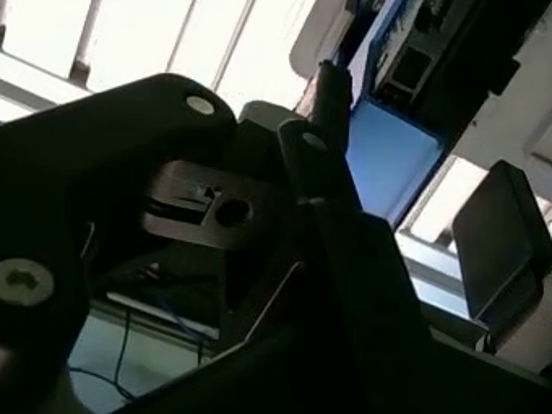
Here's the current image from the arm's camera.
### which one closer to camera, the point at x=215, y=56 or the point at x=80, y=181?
The point at x=80, y=181 is closer.

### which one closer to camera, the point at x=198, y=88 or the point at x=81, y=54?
The point at x=198, y=88 is closer.

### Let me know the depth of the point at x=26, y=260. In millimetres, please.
That's 75 mm.

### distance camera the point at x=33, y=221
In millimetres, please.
I'd say 79 mm.

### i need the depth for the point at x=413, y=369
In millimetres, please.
Approximately 74 mm.

